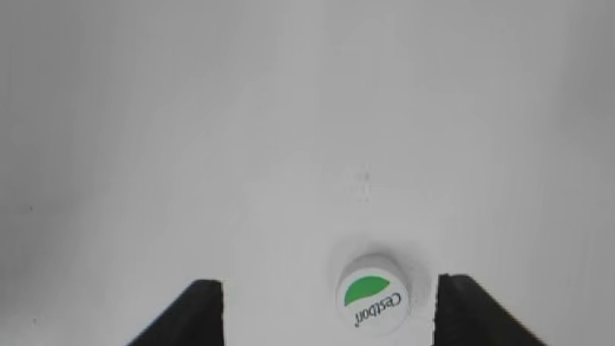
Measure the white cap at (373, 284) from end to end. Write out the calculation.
Actual span ≈ 3.3 cm
Endpoints: (373, 254), (373, 334)
Span in the image = 334 - 254 = 80 px
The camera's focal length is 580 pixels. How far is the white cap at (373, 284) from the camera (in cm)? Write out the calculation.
Depth = focal length * actual span / span in the image = 580 * 3.3 / 80 = 23.9 cm
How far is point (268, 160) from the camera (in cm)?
24.8
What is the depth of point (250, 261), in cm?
26.0
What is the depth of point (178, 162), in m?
0.255
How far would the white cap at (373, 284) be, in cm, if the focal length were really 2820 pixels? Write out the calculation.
Depth = focal length * actual span / span in the image = 2820 * 3.3 / 80 = 116.3 cm
